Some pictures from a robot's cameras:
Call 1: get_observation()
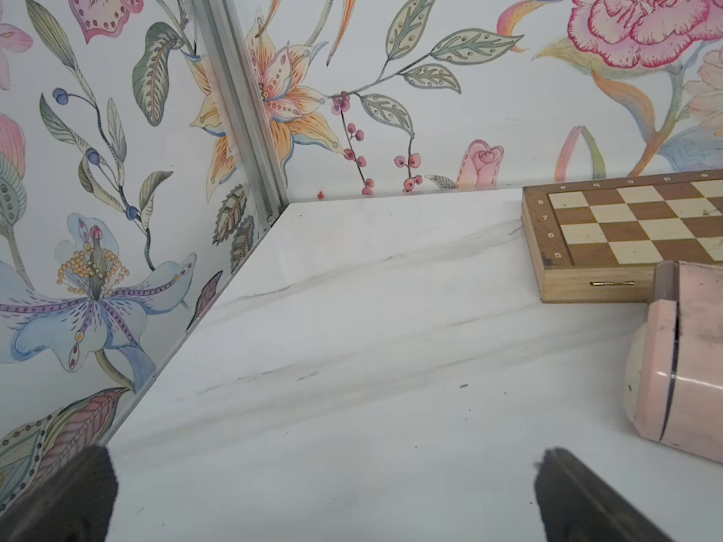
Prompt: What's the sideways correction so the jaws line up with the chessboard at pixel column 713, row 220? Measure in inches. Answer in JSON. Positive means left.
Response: {"left_in": -10.2}

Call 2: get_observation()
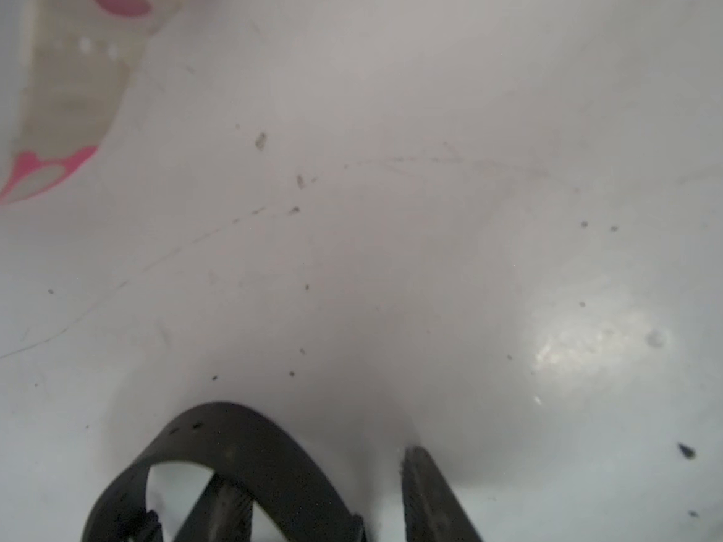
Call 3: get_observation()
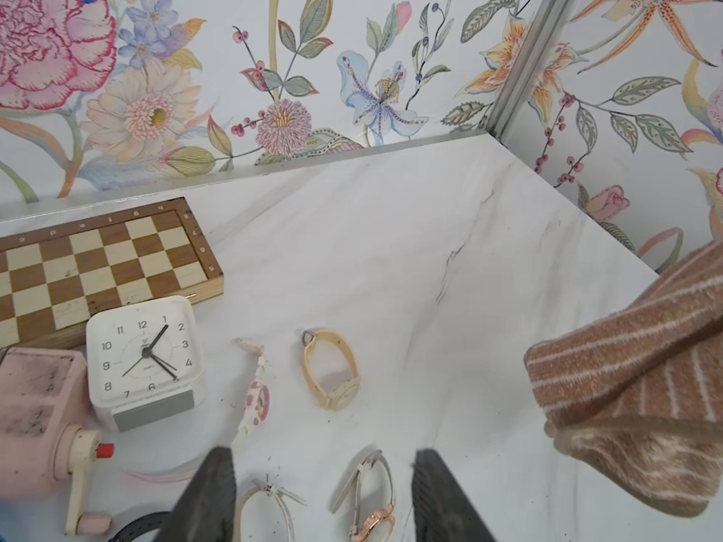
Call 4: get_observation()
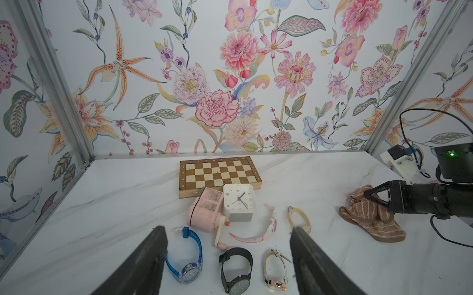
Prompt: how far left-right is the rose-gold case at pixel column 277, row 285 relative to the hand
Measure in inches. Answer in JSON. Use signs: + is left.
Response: {"left_in": -3.1}

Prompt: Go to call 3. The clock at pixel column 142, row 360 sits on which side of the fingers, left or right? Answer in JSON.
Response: {"value": "left"}

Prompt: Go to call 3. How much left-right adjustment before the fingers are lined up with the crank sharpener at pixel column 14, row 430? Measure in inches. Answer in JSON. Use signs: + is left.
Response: {"left_in": 8.2}

